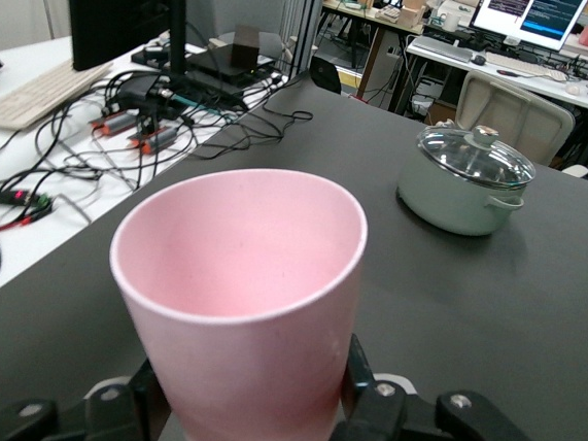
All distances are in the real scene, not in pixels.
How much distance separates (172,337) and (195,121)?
0.947 m

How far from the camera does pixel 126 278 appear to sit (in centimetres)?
9.8

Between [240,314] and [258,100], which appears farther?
[258,100]

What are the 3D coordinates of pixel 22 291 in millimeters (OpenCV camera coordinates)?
(-370, 96, 531)

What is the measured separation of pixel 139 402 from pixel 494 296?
0.728m

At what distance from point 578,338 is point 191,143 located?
2.754 feet

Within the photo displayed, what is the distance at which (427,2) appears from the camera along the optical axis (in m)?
2.484

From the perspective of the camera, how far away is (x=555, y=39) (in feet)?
7.684

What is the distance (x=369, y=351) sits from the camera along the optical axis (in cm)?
57.3

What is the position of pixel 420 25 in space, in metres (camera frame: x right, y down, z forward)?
(0.786, -1.212, 2.474)

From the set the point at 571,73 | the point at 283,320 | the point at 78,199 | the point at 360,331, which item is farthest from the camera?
the point at 571,73

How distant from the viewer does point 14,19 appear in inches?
78.05

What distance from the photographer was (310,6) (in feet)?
4.119

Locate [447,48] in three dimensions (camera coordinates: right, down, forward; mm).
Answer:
(874, -978, 2275)

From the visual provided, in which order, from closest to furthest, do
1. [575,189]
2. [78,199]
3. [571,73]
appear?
[78,199]
[575,189]
[571,73]

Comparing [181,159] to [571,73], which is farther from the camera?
[571,73]

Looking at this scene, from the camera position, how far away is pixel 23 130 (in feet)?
2.685

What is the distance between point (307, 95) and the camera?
4.204 feet

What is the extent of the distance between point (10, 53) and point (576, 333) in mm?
1493

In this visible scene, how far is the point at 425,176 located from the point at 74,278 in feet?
2.133

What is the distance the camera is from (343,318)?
10.3 centimetres

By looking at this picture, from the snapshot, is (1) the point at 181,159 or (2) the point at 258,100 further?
(2) the point at 258,100

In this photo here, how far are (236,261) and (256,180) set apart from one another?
0.033 m
